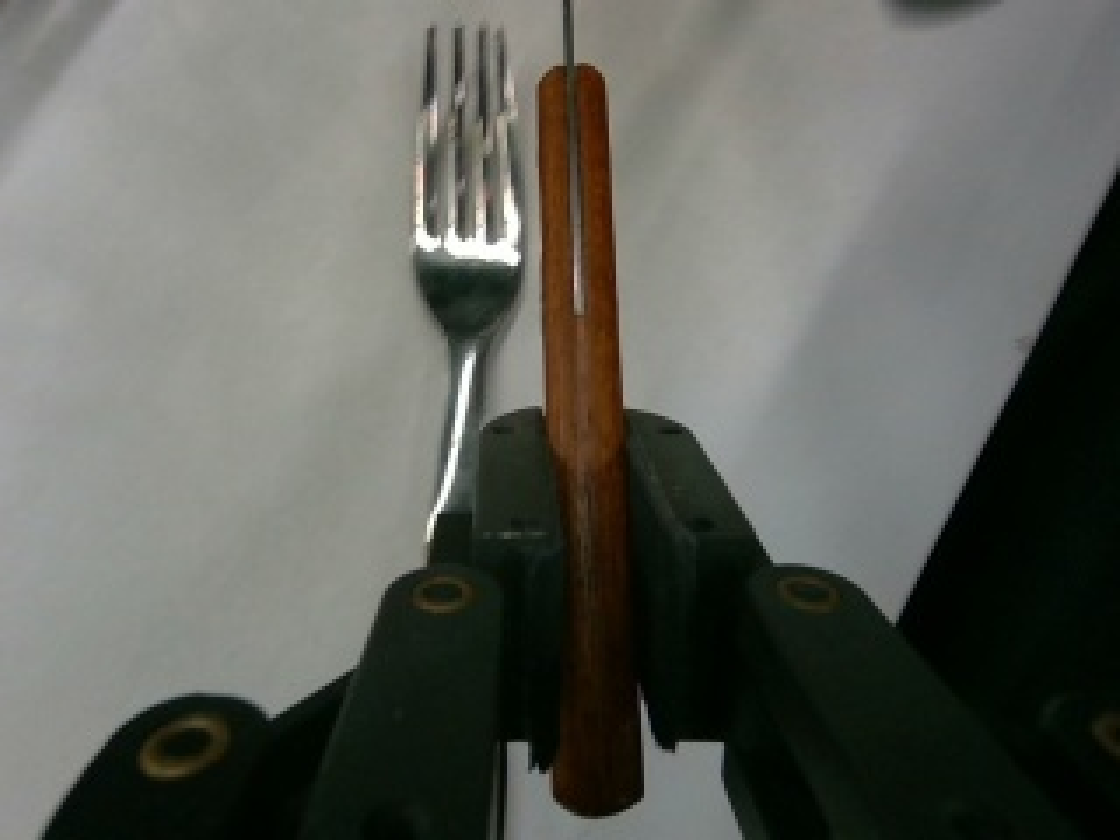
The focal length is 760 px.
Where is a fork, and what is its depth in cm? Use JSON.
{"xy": [470, 215], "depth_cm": 16.5}
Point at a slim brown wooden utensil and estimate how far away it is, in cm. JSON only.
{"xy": [596, 761], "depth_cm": 7.9}
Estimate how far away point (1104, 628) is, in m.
0.173
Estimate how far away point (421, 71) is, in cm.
17.1
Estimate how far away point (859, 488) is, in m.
0.159
